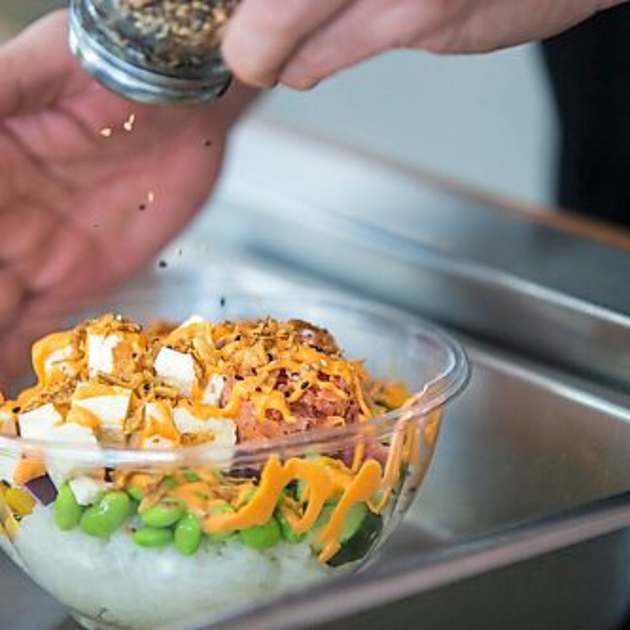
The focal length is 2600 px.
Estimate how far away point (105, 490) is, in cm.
76.1
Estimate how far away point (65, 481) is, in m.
0.77
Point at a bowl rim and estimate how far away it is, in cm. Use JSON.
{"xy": [205, 455], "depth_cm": 75.2}
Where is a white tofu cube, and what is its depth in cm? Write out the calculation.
Pixel: (207, 426)
Endpoints: (173, 417), (237, 437)
Span in pixels = √((237 − 173)² + (437 − 417)²) = 67 px
Real span ≈ 2.0 cm
Distance = focal length × real span ÷ span in pixels = 2600 × 2.0 ÷ 67 = 77.6 cm
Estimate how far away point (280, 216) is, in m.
1.02
